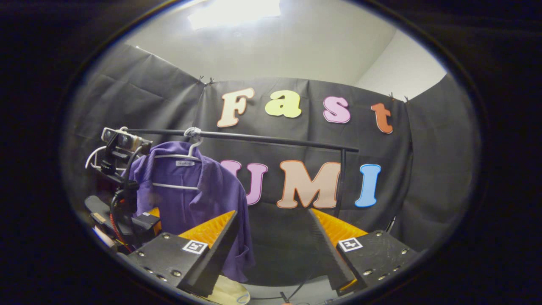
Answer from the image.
point (226, 111) distance to camera = 93 cm
point (182, 168) distance to camera = 32 cm
point (205, 150) distance to camera = 88 cm
point (220, 86) distance to camera = 104 cm
point (245, 123) distance to camera = 87 cm
point (186, 106) distance to camera = 87 cm
depth at point (166, 113) = 69 cm
